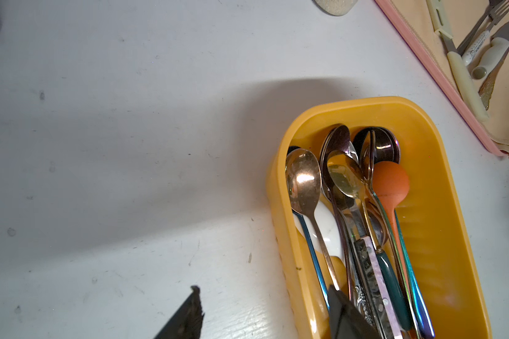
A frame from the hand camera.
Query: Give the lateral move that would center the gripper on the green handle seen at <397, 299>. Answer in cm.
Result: 12.8 cm to the right.
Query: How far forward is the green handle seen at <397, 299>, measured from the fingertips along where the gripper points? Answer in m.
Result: I'd say 0.069 m.
